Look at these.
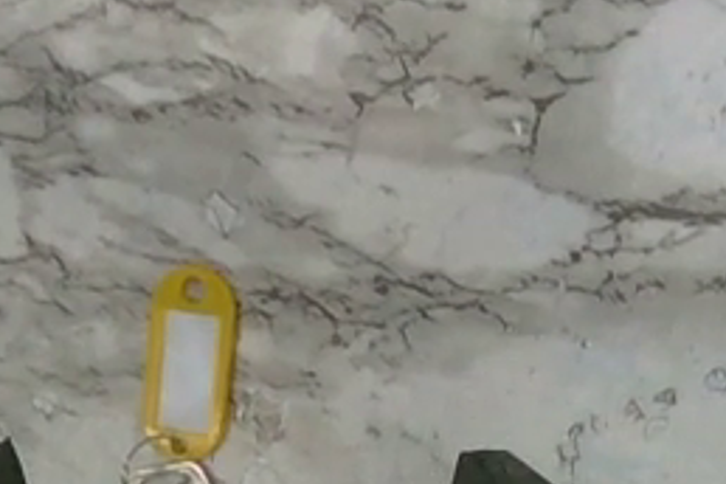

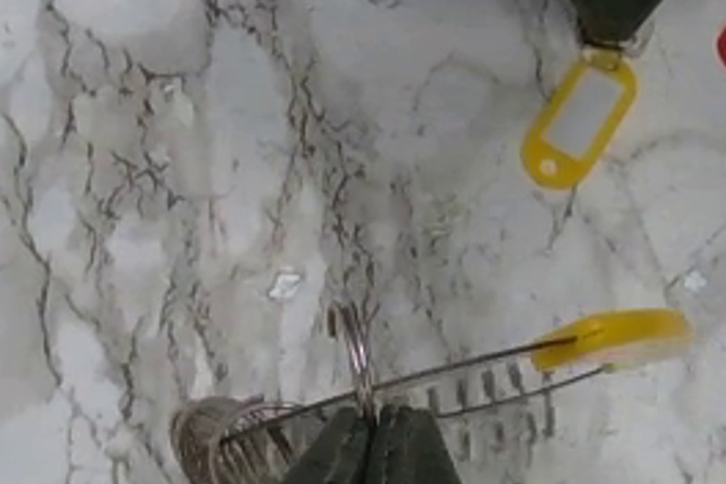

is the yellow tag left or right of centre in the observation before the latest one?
Left.

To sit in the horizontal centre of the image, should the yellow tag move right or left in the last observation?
Left.

